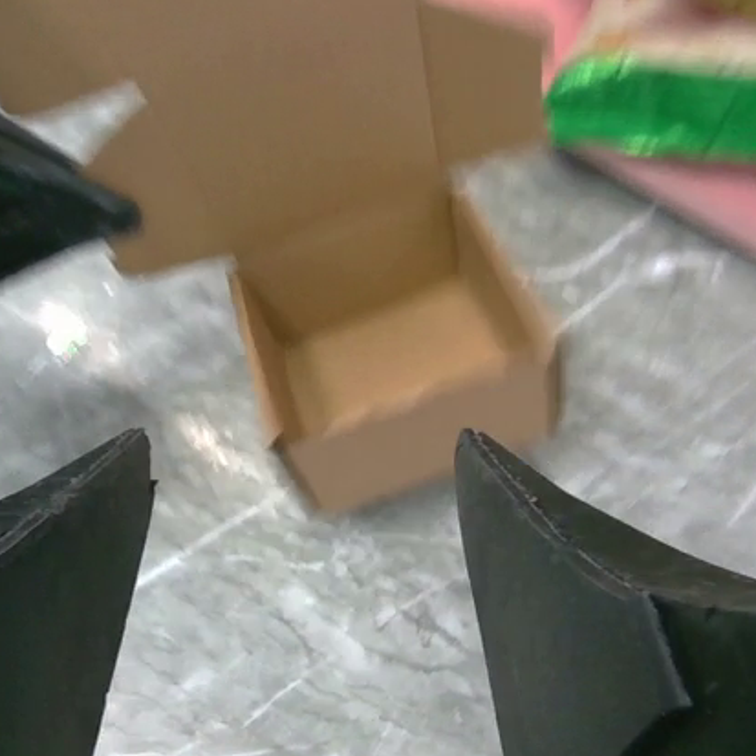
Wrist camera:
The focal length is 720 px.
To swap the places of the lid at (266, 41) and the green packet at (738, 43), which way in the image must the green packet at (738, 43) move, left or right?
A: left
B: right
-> A
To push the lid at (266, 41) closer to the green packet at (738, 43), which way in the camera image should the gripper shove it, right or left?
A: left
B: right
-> B
